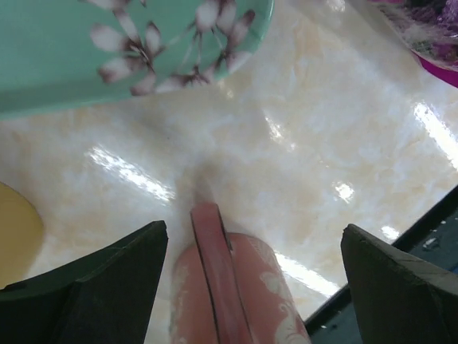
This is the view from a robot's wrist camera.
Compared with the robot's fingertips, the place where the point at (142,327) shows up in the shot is lower.
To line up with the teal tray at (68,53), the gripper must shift left.
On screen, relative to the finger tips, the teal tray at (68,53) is higher.
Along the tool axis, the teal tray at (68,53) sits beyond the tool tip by 71 millimeters.
